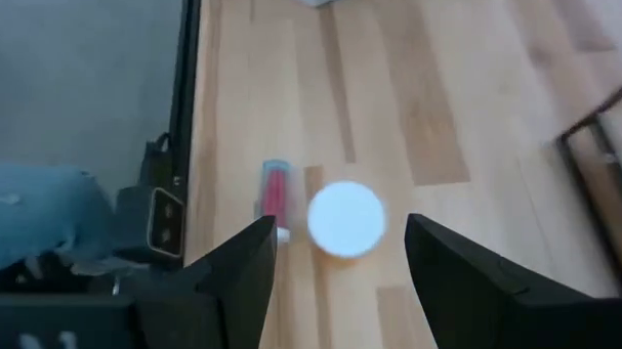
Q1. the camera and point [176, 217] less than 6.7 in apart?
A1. No.

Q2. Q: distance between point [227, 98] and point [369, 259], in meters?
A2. 0.194

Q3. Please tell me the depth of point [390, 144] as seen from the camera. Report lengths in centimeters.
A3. 28.9

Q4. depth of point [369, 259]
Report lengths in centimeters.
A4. 25.2

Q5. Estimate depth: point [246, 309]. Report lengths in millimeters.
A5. 75

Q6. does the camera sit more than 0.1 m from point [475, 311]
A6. No.

